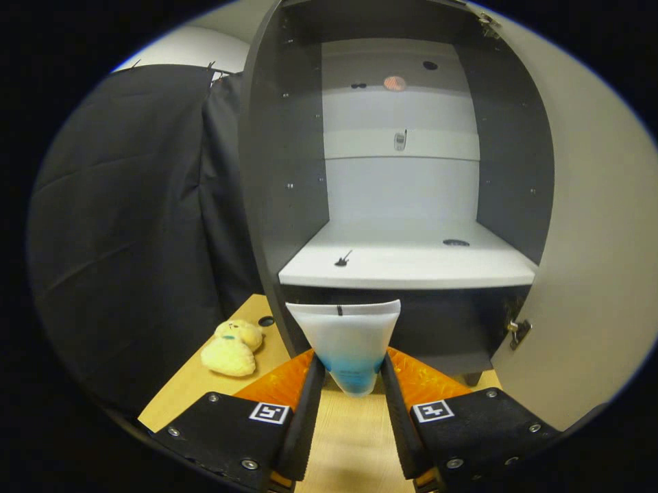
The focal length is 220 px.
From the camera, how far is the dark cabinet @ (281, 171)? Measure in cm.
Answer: 26.8
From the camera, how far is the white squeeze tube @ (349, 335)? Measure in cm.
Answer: 9.1
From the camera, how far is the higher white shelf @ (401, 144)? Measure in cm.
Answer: 40.5
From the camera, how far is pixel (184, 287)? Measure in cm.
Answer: 75.1
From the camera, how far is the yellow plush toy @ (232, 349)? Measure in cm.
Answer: 38.3
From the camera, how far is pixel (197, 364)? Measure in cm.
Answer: 39.7
